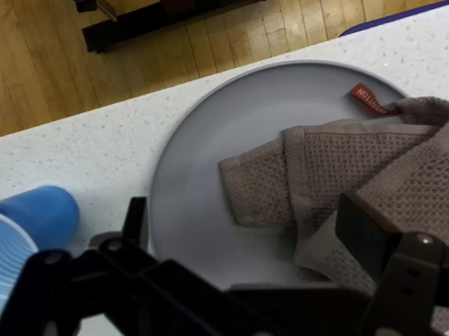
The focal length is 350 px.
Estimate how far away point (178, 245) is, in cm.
33.9
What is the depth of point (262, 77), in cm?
29.6
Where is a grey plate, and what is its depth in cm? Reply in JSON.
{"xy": [285, 95], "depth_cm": 30.3}
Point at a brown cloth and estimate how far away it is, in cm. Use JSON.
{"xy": [407, 165], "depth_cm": 25.0}
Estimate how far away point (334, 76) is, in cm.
29.2
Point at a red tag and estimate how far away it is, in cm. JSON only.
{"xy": [362, 93], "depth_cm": 28.9}
